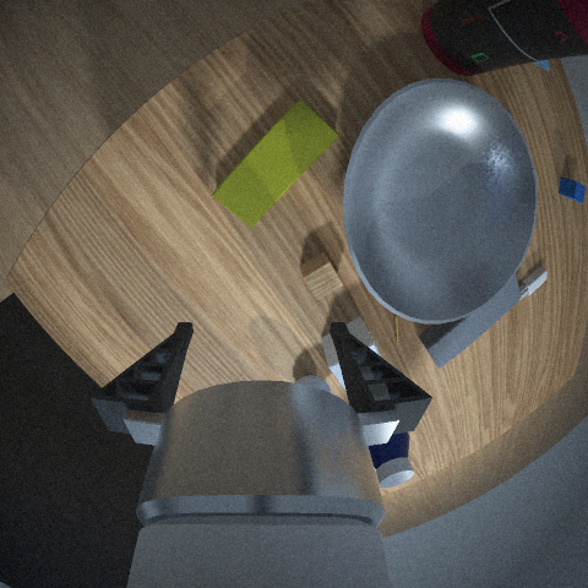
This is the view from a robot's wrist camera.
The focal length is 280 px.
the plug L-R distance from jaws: Right by 29.7 cm.
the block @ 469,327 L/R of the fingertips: Right.
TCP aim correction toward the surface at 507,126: Right by 17.8 cm, then up by 14.6 cm.
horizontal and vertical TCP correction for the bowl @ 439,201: Right by 14.1 cm, then up by 7.4 cm.
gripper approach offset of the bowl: 6.3 cm.
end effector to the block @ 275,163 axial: 5.1 cm.
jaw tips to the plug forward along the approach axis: 5.2 cm.
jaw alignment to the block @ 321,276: Right by 4.3 cm, then up by 1.3 cm.
